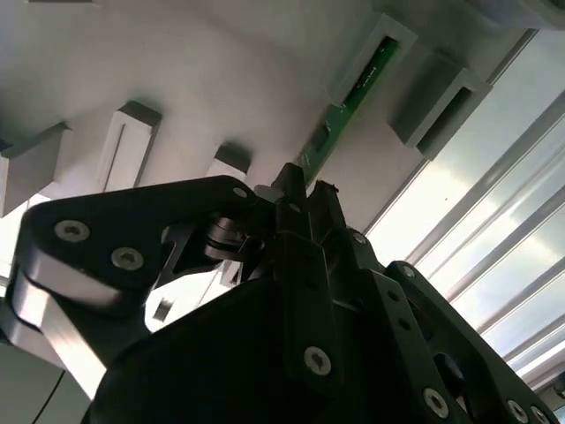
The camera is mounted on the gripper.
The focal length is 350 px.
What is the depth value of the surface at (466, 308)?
0.231 meters.

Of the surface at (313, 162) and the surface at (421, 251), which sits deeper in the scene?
The surface at (421, 251).

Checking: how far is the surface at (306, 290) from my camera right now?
0.082 meters.

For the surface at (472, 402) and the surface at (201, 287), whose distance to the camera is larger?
The surface at (201, 287).

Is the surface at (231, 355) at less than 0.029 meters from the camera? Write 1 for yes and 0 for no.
0

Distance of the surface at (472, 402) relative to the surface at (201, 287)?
0.178 meters.

